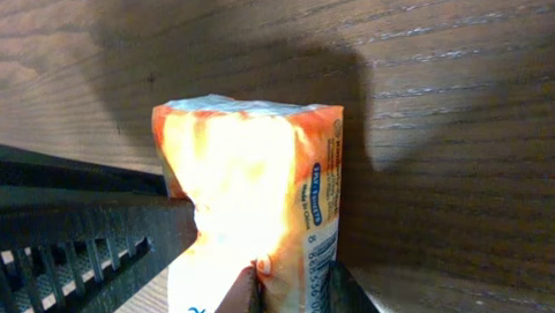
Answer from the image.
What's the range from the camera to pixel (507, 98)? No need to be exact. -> About 3 in.
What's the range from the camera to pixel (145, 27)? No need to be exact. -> About 6 in.
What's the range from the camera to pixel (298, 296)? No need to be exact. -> About 3 in.
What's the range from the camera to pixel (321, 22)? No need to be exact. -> About 4 in.
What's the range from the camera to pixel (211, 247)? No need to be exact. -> About 4 in.
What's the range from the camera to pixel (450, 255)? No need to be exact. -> About 3 in.
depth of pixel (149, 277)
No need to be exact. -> 4 in or so.
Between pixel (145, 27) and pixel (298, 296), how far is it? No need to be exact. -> About 5 in, straight-line.
